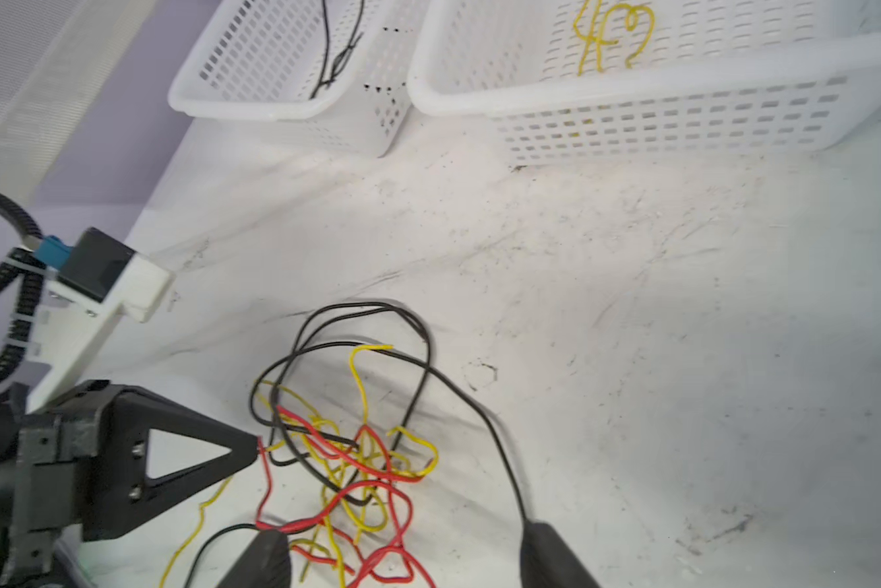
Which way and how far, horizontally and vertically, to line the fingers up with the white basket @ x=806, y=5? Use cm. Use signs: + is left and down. (-26.3, -11.4)
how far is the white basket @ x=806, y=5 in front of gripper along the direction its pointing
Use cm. 26.6
